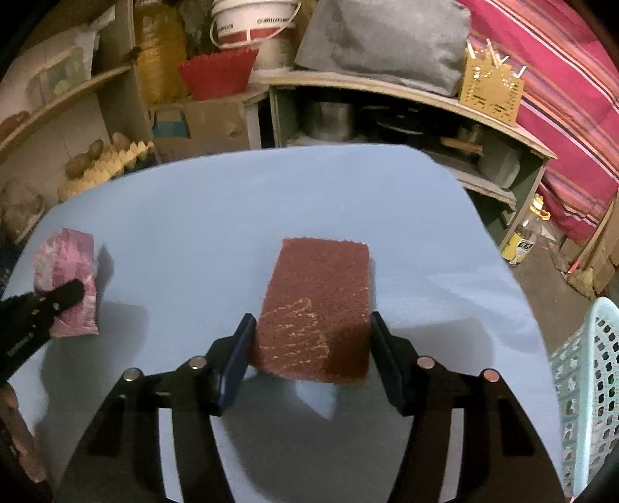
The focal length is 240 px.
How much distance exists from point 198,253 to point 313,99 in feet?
1.942

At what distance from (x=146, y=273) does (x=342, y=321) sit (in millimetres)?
156

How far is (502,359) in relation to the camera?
0.109 m

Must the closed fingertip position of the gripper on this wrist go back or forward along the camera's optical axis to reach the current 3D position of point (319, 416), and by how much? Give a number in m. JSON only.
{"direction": "back", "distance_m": 0.029}

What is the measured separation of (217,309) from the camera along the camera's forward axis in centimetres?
14.2

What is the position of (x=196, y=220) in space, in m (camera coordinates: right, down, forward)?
(-0.103, -0.030, 0.197)

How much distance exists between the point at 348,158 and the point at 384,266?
15.8 cm

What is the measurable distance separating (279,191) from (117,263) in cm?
17.2

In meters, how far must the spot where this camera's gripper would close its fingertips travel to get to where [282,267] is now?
0.034

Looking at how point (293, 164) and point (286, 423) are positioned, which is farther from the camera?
point (293, 164)

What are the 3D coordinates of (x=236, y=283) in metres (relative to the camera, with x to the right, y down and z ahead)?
(-0.050, 0.020, 0.155)

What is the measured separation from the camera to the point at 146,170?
265mm

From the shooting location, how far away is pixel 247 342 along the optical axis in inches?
3.74

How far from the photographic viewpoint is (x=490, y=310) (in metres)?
0.133

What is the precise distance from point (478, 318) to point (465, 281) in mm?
32

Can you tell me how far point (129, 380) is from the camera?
0.054 metres

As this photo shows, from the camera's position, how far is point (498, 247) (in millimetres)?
577

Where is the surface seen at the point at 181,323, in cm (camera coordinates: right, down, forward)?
(-8.4, 4.5, 13.4)

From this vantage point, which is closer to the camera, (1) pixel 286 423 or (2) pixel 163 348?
(1) pixel 286 423

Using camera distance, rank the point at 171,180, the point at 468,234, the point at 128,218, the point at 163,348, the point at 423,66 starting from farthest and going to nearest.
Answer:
the point at 423,66 > the point at 171,180 > the point at 128,218 > the point at 468,234 > the point at 163,348

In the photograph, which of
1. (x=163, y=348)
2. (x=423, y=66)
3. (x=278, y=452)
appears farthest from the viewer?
(x=423, y=66)

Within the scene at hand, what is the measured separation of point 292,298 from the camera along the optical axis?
0.396 feet

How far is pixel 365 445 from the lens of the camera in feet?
0.291

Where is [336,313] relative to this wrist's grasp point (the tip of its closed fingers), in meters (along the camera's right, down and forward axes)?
(0.012, -0.007, -0.015)

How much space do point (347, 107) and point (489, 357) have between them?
65.3cm

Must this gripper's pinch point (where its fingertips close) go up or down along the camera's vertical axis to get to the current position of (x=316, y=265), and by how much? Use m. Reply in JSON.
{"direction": "up", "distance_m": 0.030}
